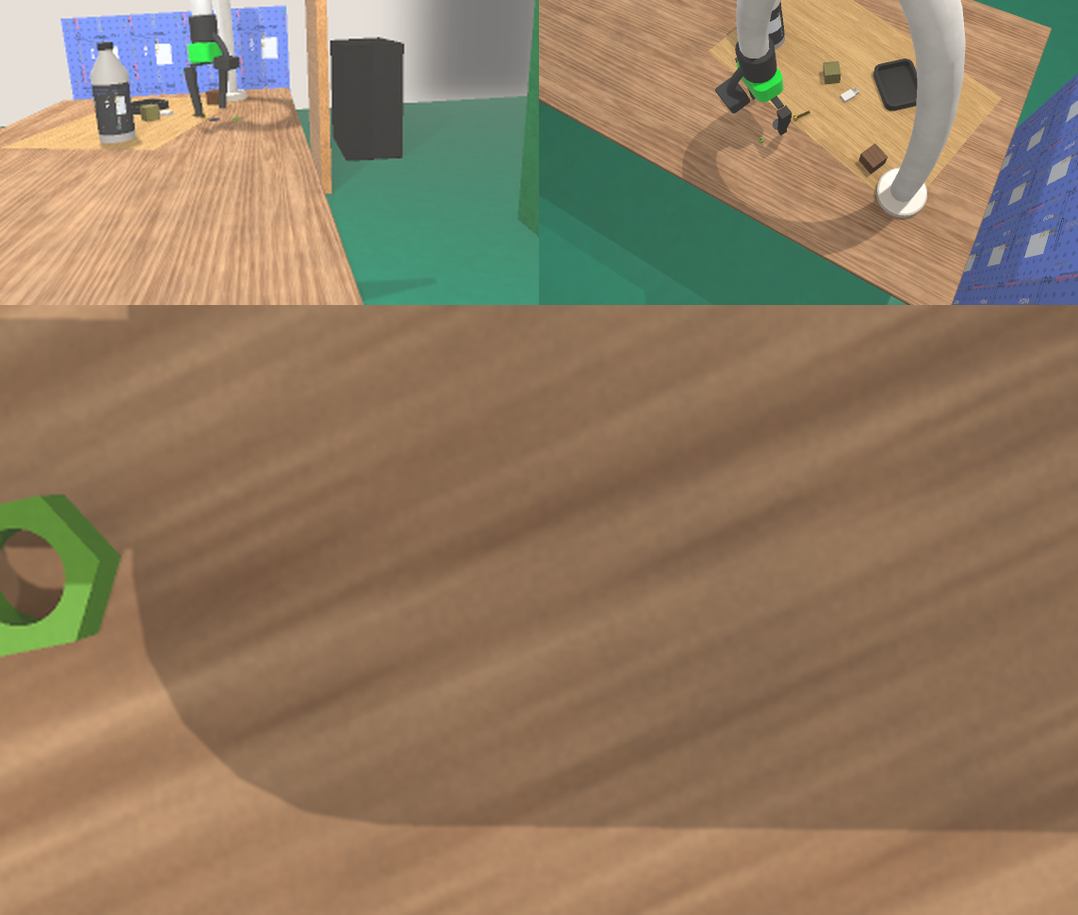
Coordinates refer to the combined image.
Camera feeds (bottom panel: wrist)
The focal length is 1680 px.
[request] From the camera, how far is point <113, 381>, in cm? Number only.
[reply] 11.5
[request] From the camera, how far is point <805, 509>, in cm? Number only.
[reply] 11.4
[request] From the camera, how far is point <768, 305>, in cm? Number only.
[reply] 11.3
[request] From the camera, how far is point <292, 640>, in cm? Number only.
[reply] 11.6
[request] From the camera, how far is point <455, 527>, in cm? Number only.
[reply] 11.5
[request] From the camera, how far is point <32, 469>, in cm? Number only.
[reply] 11.6
